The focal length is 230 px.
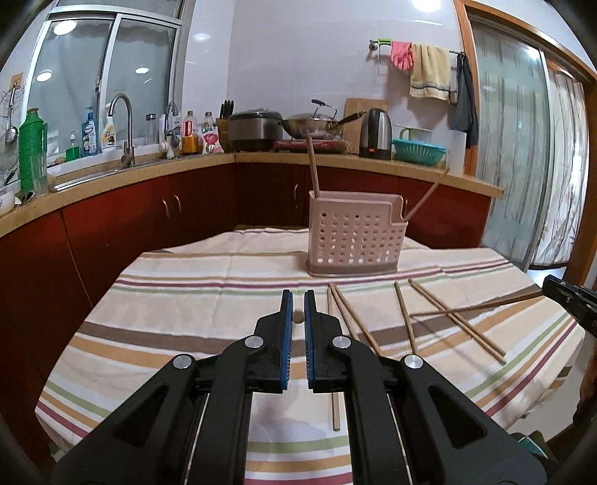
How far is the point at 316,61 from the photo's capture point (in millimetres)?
1141

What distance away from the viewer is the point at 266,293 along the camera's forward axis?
367mm

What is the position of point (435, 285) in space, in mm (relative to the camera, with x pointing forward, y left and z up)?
(382, -262, -86)

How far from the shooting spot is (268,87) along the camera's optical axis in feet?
4.389

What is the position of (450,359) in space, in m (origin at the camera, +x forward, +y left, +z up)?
(0.226, -0.202, -0.159)

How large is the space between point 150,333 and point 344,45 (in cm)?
162.6

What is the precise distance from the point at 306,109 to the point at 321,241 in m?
1.239

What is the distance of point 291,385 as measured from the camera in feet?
0.702

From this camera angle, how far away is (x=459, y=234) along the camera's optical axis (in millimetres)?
700

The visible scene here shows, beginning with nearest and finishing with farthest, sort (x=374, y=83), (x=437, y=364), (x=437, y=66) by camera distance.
1. (x=437, y=364)
2. (x=437, y=66)
3. (x=374, y=83)

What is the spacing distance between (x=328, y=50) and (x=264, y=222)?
117.3 cm

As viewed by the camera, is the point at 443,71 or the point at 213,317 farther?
the point at 443,71

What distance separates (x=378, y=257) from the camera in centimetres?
41.5

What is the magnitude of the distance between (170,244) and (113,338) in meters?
0.567

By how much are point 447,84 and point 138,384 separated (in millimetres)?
1556

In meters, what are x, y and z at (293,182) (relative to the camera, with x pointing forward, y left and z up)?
(0.914, 0.024, 0.237)

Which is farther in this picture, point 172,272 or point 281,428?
point 172,272

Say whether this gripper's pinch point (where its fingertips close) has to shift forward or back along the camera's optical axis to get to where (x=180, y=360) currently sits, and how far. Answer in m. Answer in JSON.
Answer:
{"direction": "back", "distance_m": 0.072}

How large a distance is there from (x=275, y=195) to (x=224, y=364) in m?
0.943

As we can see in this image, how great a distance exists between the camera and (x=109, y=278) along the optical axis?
525mm

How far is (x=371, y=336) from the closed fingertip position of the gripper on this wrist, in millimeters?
195

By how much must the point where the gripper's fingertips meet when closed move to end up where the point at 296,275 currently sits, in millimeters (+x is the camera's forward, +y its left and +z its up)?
(284, 5, -29)

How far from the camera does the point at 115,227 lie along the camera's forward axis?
1.725 feet

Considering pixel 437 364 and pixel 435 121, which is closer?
pixel 437 364

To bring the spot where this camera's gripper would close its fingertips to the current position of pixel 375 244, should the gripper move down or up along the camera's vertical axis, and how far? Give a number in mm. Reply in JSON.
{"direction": "up", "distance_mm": 27}

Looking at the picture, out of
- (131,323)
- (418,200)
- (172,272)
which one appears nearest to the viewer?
(131,323)

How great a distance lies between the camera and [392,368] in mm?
64
